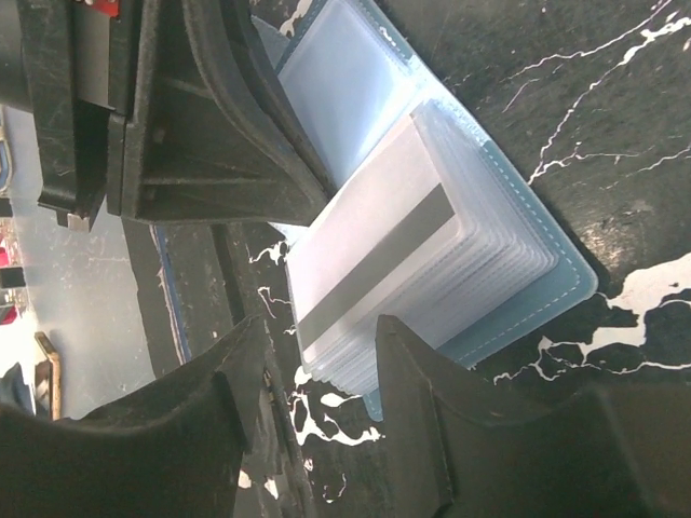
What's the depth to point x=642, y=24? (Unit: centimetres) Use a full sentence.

The range from the camera to point x=642, y=24 is 12.7 cm.

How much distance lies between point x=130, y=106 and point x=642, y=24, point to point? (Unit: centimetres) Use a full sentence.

A straight line from point x=130, y=106 to point x=642, y=24 would be 14.0 cm long.

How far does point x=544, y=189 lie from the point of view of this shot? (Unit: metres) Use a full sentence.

Point x=544, y=189 lies at roughly 0.148 m from the camera.

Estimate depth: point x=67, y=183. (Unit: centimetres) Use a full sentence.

From where the picture was taken, point x=67, y=183 is about 13.9 cm away.

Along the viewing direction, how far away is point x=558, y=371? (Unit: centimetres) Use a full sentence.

In this image, the depth of point x=558, y=371 is roughly 14.9 cm.

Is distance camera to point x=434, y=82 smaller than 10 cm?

No.

